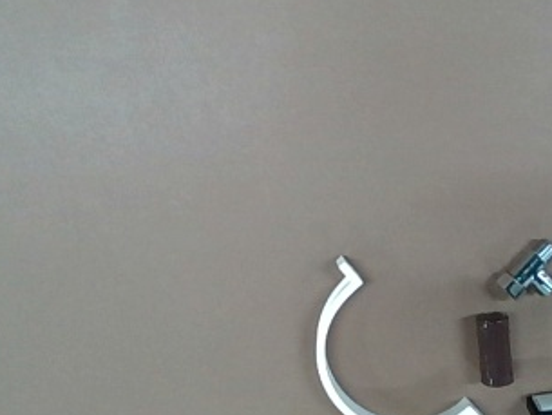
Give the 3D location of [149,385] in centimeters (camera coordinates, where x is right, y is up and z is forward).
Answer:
(-11.2, -16.0, 65.4)

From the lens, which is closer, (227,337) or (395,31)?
(395,31)

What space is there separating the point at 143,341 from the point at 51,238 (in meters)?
0.122

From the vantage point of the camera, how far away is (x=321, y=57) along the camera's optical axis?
60.8 centimetres

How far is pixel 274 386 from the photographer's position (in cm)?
64.5

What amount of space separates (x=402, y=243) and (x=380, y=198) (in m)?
0.045

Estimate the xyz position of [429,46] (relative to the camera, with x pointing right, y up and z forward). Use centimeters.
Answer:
(13.5, 14.1, 60.0)

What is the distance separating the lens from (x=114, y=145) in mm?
631

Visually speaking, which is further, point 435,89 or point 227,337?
point 227,337

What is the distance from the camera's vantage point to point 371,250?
2.047 feet

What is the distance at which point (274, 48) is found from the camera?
61.1 cm

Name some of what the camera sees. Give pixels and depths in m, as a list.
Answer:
- white curved clip [342,403]: 0.620 m

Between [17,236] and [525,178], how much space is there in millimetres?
453

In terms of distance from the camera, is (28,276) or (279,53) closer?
(279,53)

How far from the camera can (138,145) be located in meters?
0.630

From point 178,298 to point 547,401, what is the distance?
34.4cm

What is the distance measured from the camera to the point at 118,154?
63.2 cm

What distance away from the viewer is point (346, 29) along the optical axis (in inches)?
23.77
